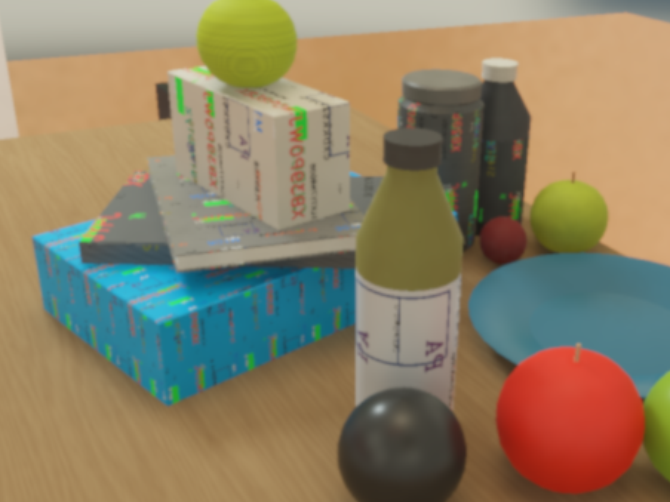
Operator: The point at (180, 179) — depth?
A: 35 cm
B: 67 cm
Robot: B: 67 cm
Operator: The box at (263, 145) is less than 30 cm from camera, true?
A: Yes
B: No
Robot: B: No
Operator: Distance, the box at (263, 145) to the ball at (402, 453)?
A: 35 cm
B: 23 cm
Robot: B: 23 cm
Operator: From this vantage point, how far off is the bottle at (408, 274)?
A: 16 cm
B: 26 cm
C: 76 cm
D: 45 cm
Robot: D: 45 cm
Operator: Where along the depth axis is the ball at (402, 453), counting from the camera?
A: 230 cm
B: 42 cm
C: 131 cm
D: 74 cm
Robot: B: 42 cm
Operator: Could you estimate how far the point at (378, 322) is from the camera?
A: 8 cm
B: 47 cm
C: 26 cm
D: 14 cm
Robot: B: 47 cm
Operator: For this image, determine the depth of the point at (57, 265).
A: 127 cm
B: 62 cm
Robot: B: 62 cm
